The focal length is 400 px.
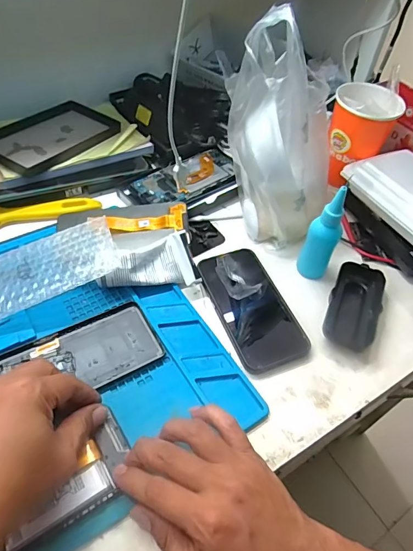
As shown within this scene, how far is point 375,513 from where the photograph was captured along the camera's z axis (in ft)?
3.255

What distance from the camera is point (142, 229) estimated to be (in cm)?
48.2

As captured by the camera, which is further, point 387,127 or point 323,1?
point 323,1

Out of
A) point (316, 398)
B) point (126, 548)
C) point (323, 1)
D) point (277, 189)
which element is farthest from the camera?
point (323, 1)

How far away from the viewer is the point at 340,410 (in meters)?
0.386

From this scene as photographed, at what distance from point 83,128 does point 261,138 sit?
0.933 ft

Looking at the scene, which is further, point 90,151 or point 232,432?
point 90,151

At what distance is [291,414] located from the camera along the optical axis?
379mm

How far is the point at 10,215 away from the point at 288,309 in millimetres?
354

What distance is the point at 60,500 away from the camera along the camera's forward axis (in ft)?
1.029

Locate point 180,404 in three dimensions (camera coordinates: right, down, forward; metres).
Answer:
(-0.024, 0.120, 0.375)

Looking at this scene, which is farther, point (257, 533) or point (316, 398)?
point (316, 398)

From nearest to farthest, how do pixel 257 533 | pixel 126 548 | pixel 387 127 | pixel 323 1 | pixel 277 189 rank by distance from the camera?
pixel 257 533 → pixel 126 548 → pixel 277 189 → pixel 387 127 → pixel 323 1

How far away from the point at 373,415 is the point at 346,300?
0.738m

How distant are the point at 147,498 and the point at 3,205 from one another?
0.392m

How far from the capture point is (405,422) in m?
1.219

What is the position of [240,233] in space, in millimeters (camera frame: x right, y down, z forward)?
(45, -54, 526)

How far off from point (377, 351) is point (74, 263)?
32.9 centimetres

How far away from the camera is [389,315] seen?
0.455m

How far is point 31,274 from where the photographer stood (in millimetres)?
412

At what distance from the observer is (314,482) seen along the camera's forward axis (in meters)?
1.022

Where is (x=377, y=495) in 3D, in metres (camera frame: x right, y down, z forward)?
(0.427, 0.547, 1.008)

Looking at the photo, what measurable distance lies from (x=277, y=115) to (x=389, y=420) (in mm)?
1136
